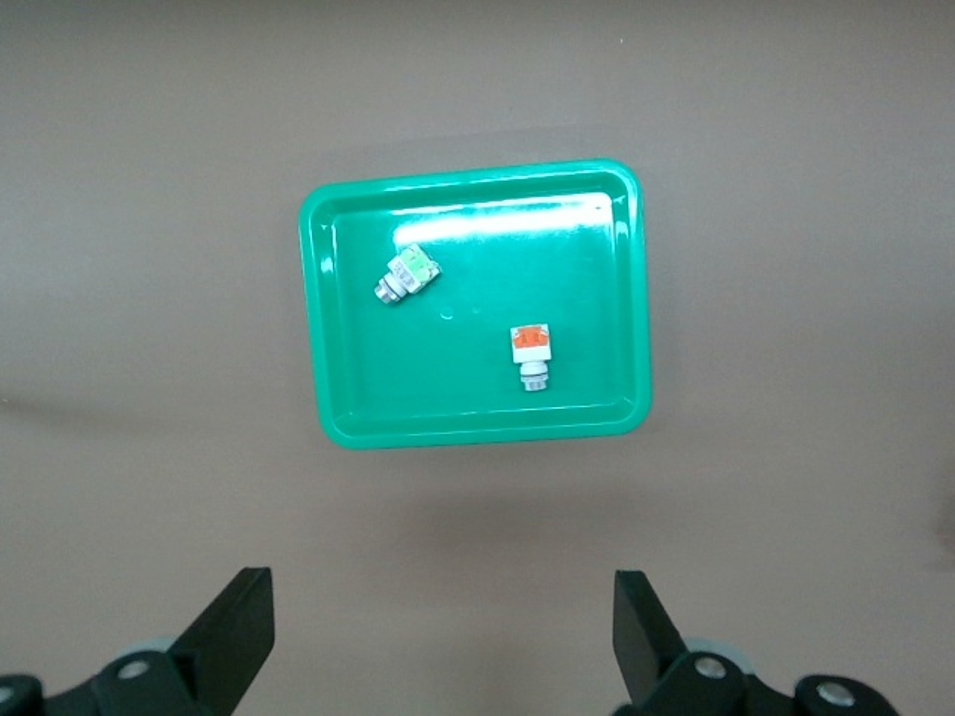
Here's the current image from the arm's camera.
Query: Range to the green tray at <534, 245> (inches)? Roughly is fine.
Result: It's about 23in away.
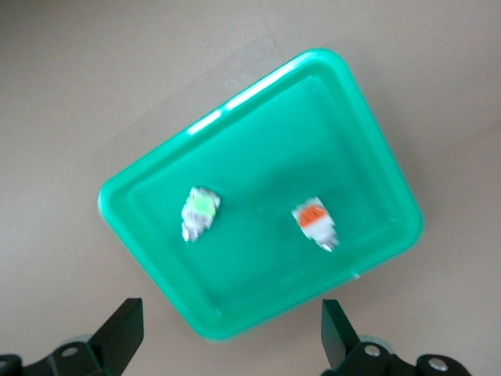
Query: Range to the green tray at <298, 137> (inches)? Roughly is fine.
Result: It's about 14in away.
